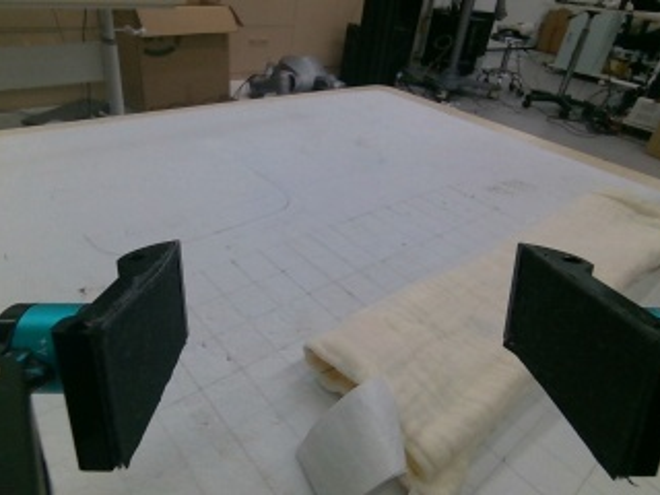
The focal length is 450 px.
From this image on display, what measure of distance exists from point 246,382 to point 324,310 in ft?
0.205

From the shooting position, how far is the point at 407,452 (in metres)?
0.161

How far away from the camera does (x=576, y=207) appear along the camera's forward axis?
339 mm

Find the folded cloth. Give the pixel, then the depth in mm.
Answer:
(496,310), 230 mm

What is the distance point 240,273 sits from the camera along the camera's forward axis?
9.98 inches

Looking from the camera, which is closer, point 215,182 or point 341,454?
point 341,454

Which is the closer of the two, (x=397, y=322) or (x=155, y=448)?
(x=155, y=448)

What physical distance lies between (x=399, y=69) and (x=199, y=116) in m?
3.592

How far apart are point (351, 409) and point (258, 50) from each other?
3.268m

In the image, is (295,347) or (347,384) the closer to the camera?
(347,384)

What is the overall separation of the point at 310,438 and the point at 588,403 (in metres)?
0.105

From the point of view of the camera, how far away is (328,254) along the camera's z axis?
0.281m

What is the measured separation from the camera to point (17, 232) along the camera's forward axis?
259 millimetres

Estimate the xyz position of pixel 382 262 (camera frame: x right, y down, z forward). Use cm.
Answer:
(3.2, 1.0, 28.1)

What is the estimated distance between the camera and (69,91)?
2228mm

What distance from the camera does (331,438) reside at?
155 mm

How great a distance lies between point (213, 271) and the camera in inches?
9.95

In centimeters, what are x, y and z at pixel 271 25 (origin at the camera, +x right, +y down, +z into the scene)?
(-40.6, -151.9, 303.7)
